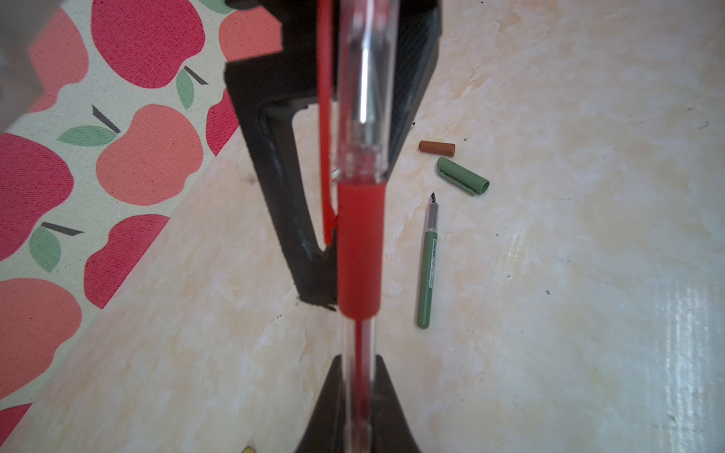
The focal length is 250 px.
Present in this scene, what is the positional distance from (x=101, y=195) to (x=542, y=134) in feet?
2.145

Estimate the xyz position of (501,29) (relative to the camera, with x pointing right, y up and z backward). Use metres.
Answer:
(0.198, 0.246, -0.347)

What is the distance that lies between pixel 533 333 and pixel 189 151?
0.627m

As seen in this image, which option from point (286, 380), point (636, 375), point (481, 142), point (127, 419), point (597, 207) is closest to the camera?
point (636, 375)

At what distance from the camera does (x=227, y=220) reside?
404mm

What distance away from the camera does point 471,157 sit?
0.271 m

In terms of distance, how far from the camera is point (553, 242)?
7.93 inches

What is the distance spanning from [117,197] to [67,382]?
0.278 m

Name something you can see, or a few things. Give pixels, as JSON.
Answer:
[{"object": "red pen", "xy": [359, 255]}]

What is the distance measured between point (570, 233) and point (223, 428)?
34.8 cm

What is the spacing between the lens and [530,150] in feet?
0.808

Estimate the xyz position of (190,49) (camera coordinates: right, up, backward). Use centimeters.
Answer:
(-32.9, 31.8, -50.2)

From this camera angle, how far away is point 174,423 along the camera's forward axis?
0.269 m

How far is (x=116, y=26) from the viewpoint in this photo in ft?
1.376

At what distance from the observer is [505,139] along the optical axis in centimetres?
26.3

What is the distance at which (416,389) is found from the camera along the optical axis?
7.62 inches

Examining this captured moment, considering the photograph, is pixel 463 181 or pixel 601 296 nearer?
pixel 601 296

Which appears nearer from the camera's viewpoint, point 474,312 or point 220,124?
point 474,312
